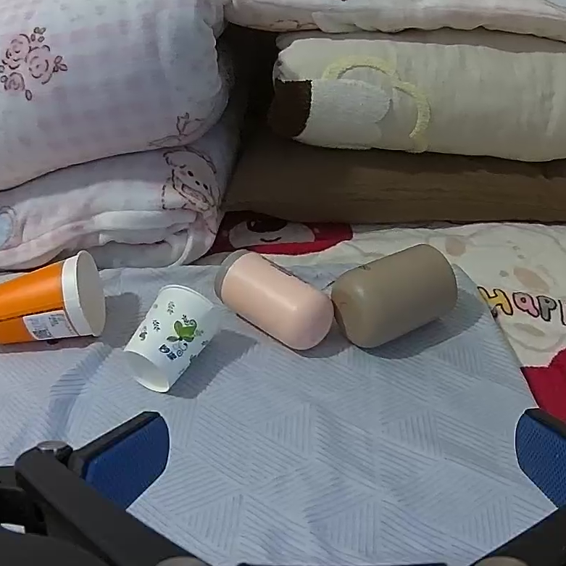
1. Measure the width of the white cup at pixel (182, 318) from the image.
About 2.2 in
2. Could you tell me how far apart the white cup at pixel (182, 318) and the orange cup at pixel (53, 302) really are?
About 5.4 in
